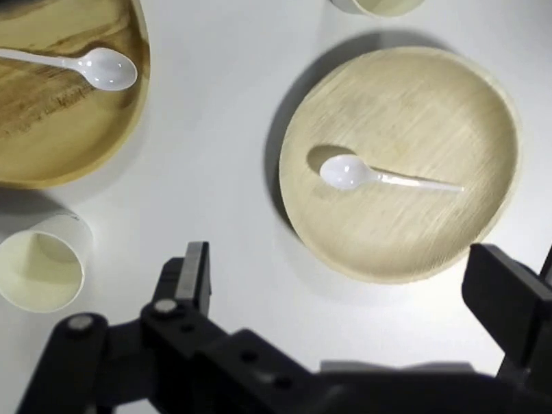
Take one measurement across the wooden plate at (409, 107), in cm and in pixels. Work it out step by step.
True size ≈ 23.9 cm
Edges: (304, 243), (493, 80)
Size in the image = √((493 − 304)² + (243 − 80)²) = 250 px
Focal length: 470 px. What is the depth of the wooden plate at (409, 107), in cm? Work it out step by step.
Distance = focal length × true size ÷ size in the image = 470 × 23.9 ÷ 250 = 44.9 cm
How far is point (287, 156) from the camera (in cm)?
46.8
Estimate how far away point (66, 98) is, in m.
0.446
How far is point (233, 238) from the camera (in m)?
0.505
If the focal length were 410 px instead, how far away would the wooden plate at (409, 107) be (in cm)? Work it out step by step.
Distance = focal length × true size ÷ size in the image = 410 × 23.9 ÷ 250 = 39.2 cm
